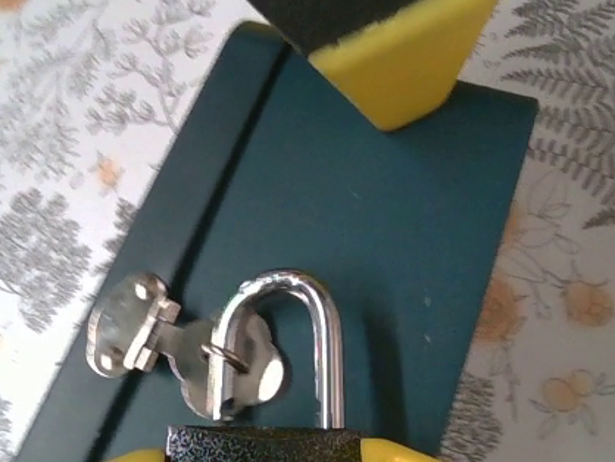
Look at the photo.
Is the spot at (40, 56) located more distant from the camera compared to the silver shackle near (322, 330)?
Yes
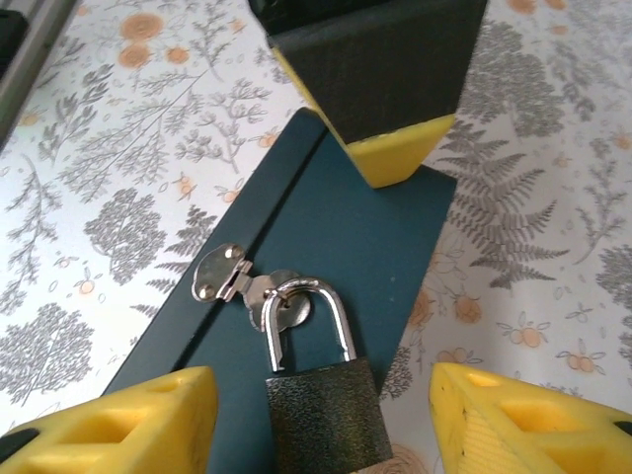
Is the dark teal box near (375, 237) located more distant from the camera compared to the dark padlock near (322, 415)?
Yes
